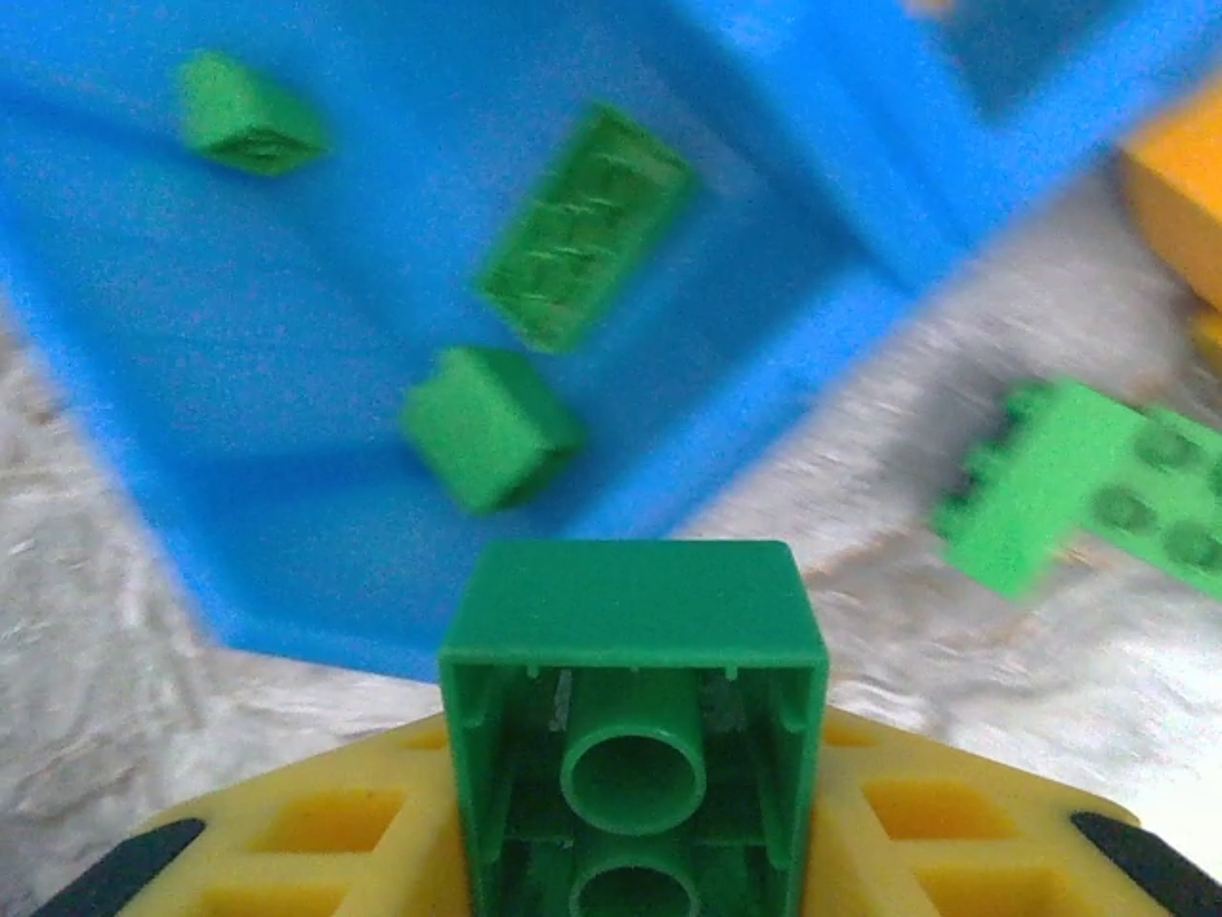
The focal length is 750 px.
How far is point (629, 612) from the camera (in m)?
0.069
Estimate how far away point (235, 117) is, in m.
0.239
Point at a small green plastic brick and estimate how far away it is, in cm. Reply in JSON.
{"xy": [243, 123], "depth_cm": 23.8}
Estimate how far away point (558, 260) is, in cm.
21.5
